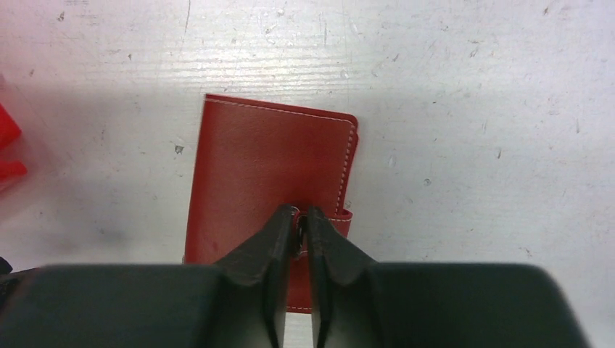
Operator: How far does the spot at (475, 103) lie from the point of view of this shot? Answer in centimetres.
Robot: 15.5 cm.
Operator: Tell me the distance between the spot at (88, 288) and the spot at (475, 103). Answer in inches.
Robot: 6.7 in.
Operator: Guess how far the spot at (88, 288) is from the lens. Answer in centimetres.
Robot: 3.1 cm.
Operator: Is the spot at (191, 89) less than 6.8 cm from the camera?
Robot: No.
